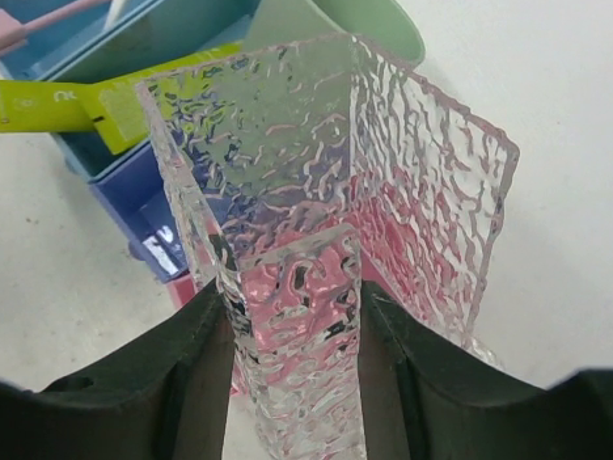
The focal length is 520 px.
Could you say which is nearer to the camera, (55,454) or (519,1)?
(55,454)

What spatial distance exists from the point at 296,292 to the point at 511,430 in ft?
0.24

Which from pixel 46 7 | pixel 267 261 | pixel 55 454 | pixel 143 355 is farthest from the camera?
pixel 46 7

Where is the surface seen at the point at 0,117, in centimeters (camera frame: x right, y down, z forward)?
(-17.1, -6.3, 28.5)

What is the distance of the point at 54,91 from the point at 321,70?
0.20 meters

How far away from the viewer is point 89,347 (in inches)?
14.18

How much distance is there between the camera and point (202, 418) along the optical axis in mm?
94

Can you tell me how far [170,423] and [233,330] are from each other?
0.169 ft

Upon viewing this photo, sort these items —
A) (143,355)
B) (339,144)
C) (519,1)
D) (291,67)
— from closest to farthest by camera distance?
(143,355)
(291,67)
(339,144)
(519,1)

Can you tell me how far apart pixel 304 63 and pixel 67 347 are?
28.2 centimetres

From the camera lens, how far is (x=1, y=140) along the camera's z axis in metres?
0.39

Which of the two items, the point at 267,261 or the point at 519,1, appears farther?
the point at 519,1

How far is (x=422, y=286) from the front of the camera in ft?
0.62

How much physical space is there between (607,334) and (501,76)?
7.96 inches

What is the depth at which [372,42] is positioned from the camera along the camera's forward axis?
17.7 centimetres

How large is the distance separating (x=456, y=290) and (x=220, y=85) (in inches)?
4.13

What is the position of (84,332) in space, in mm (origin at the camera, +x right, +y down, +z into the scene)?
(-157, 72, 362)

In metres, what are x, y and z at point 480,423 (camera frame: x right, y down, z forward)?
(0.016, 0.018, 0.047)

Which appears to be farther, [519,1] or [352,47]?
[519,1]

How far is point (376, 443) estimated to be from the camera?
10.3 centimetres

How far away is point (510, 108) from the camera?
387mm

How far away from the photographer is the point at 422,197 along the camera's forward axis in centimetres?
17.2

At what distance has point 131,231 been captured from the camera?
0.30 meters
